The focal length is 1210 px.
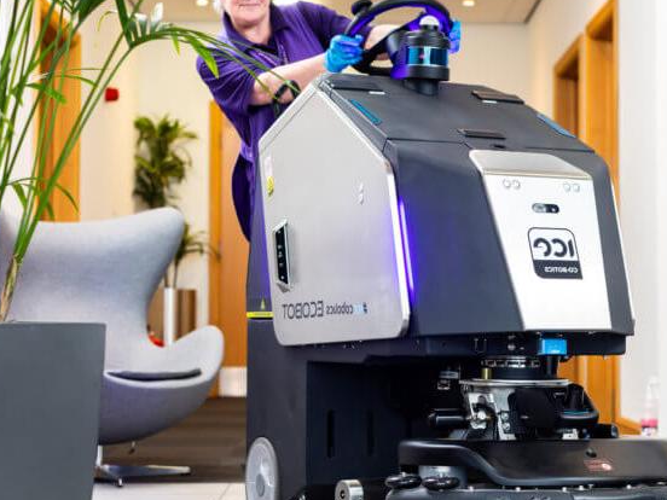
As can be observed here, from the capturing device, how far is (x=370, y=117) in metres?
2.03

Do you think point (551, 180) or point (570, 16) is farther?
point (570, 16)

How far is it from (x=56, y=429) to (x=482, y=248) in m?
0.68

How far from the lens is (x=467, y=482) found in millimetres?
1855

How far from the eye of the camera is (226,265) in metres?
8.31

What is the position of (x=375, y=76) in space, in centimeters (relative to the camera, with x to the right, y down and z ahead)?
(8, -32, 225)

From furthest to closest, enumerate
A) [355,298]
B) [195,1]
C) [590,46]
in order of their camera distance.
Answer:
[195,1] > [590,46] > [355,298]

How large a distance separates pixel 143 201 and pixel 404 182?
6270 millimetres

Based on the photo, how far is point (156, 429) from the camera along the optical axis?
12.0 feet

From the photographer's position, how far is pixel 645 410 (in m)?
3.90

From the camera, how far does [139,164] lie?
7978mm

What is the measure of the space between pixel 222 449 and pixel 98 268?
1007 mm

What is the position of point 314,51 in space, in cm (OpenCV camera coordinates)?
(-5, -50, 307)

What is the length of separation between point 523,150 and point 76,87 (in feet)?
16.2

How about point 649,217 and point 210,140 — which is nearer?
point 649,217

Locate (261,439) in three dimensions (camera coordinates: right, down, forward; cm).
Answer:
(-16, 41, 263)

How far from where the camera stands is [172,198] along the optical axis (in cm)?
817

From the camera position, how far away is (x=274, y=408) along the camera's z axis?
256 cm

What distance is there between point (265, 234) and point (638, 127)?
233cm

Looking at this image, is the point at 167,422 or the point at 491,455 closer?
the point at 491,455

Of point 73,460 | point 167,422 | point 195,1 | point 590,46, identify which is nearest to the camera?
point 73,460

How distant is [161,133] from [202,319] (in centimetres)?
127

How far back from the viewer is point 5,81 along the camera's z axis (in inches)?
68.8
